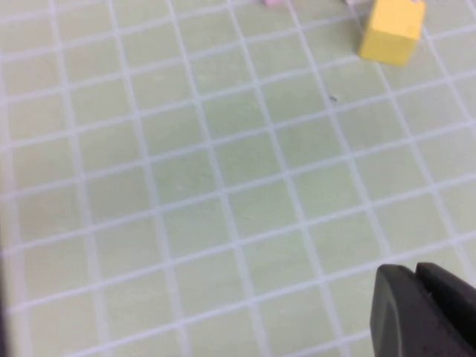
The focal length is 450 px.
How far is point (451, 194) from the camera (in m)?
0.32
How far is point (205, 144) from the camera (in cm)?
33.6
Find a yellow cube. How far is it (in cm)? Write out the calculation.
Pixel: (392, 35)
Endpoints: (368, 23), (419, 35)
Span in the image = √((419 - 368)² + (35 - 23)²) = 52 px
Physical span ≈ 3.7 cm
Depth = focal length × physical span / span in the image = 450 × 3.7 / 52 = 32.0 cm
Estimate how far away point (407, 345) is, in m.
0.08
